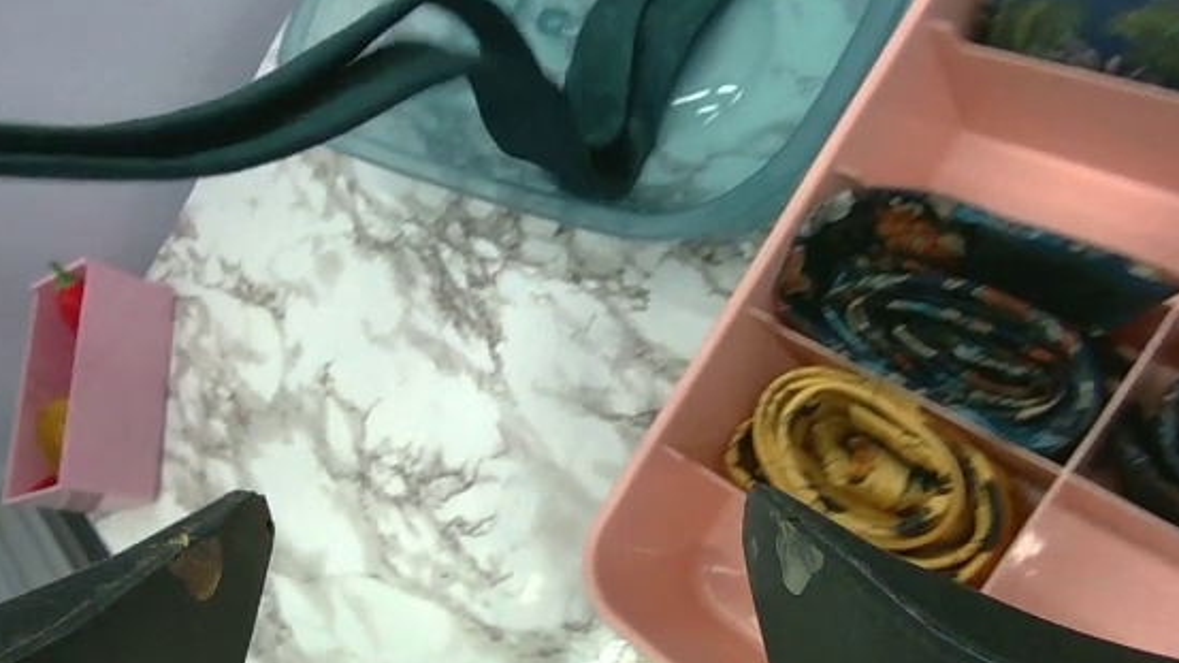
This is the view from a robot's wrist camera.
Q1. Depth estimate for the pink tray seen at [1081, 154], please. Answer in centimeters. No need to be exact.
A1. 31 cm

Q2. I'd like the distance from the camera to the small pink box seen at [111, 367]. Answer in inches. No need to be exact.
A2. 23 in

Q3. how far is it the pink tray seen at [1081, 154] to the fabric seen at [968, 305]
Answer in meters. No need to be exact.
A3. 0.09 m

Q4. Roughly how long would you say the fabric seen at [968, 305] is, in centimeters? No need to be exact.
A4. 11 cm

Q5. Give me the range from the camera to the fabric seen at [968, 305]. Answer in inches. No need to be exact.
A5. 11 in

